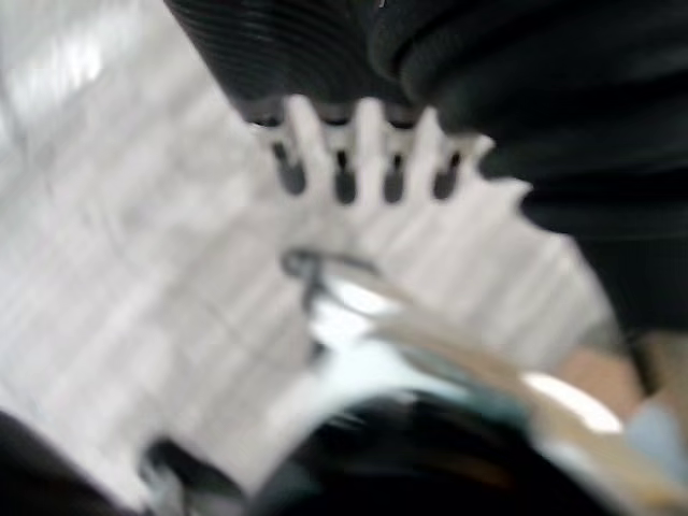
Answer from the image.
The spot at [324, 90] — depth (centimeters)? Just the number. 9.0
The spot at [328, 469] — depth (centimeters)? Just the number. 14.3
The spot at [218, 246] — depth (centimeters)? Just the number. 55.9
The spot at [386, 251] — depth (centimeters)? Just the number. 60.6
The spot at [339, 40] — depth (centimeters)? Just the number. 7.3
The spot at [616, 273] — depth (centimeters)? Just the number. 8.3
